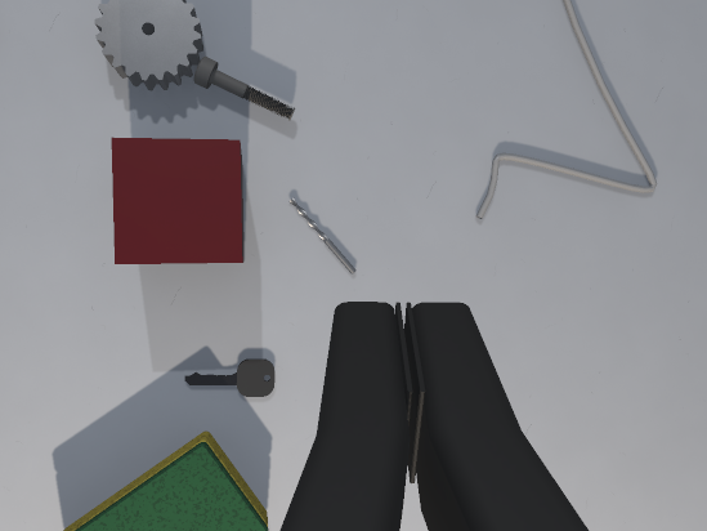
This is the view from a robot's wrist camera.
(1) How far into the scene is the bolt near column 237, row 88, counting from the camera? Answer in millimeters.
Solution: I'd estimate 323 millimetres.
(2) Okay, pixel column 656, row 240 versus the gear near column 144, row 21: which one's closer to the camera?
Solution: The nearer one is the gear near column 144, row 21.
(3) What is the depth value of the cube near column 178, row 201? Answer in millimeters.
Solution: 275 millimetres or so.
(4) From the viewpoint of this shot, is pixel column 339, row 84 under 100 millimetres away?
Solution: Nope.
